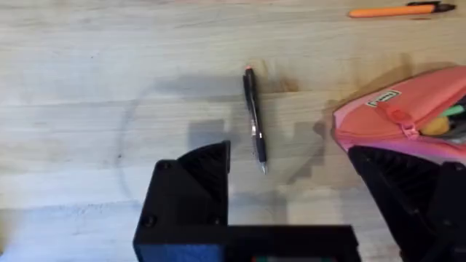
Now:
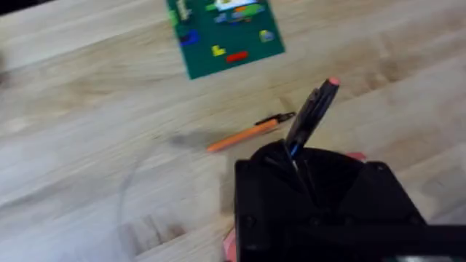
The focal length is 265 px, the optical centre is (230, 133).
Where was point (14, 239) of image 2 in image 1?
[133, 35]
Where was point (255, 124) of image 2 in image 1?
[406, 4]
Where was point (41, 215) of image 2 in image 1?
[165, 20]
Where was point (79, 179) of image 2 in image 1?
out of view
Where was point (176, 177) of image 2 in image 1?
[308, 31]
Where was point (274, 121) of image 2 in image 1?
[431, 8]
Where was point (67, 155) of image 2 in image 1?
out of view
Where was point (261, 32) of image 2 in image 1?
out of view
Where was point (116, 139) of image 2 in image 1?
out of view
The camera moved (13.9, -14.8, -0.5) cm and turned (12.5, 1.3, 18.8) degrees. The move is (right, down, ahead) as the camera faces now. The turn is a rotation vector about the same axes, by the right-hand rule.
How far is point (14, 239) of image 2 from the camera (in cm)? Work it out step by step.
Same point in image 1: (133, 35)
Lens distortion: small
Corrected for the turn = (133, 35) rotated by (-12.5, -1.3, -18.8) degrees = (114, 131)
Disparity in y = 131 - 239 = -108 px
Pixels from centre = 131 - 133 = -2 px
Depth = (focal length · move down - pixels from centre · move ahead) / disparity = (265 · (-14.8) - (-2) · (-0.5)) / (-108) = (-3922 - 1) / (-108) = -3923 / (-108) = 36.3 cm
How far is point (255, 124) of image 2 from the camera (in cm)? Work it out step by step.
Same point in image 1: (406, 4)
Lens distortion: small
Corrected for the turn = (406, 4) rotated by (-12.5, -1.3, -18.8) degrees = (345, 28)
Disparity in y = 28 - 124 = -96 px
Pixels from centre = 28 - 133 = -105 px
Depth = (focal length · move down - pixels from centre · move ahead) / disparity = (265 · (-14.8) - (-105) · (-0.5)) / (-96) = (-3922 - 52.5) / (-96) = -3974.5 / (-96) = 41.4 cm
